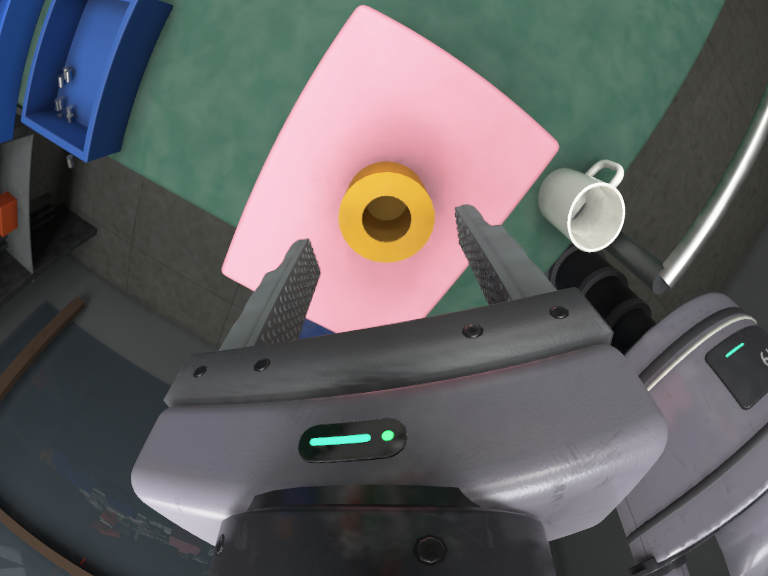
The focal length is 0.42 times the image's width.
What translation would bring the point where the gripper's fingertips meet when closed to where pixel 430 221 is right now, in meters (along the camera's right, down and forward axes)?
(0.033, -0.021, 0.048)

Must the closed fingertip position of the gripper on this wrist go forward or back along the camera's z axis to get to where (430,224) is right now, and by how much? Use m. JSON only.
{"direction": "forward", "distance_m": 0.049}

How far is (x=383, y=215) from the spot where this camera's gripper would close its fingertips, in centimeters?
10.4

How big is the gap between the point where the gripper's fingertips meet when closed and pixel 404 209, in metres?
0.104

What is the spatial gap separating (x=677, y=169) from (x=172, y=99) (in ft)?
5.900

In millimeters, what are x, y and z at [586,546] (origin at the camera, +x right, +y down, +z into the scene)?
(1345, 1717, 1372)

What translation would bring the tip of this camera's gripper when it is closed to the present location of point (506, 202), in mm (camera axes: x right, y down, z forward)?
(113, -52, 95)

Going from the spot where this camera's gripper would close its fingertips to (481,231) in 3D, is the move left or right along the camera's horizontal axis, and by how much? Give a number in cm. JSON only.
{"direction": "right", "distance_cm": 4.2}

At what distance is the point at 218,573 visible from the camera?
2.9 centimetres

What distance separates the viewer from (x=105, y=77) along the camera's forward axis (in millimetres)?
239

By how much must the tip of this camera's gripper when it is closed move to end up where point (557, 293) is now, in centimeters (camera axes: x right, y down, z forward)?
(4.2, 2.8, -11.2)

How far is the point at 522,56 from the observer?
1.027 ft

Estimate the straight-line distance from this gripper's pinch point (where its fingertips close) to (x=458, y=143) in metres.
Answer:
0.134

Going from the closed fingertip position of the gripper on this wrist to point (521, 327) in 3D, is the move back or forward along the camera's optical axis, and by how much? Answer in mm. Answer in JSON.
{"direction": "back", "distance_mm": 118}

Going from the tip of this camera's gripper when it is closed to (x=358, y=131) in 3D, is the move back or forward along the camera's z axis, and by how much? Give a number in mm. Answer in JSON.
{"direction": "forward", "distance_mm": 65}

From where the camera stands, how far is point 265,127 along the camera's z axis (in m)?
0.366

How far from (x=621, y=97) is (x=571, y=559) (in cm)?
254.6

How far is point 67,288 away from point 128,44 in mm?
1585

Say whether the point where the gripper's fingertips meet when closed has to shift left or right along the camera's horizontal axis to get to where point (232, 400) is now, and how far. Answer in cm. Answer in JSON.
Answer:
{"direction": "left", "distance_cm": 3.5}

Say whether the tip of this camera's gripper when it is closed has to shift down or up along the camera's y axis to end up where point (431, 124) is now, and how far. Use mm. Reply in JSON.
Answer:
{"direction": "up", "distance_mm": 109}
